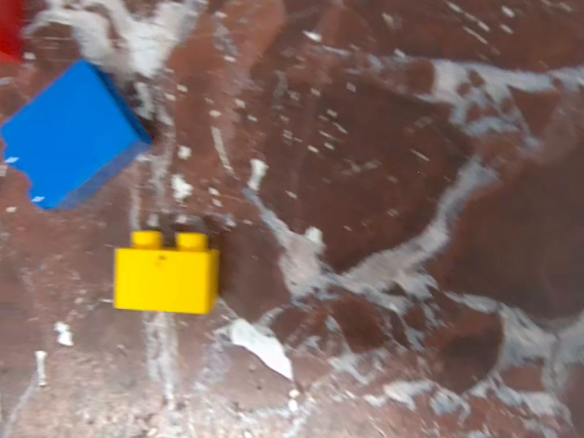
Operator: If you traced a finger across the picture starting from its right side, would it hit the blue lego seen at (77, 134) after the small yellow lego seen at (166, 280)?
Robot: yes
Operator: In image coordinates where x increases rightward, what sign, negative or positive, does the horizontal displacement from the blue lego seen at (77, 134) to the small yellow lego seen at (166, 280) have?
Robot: positive
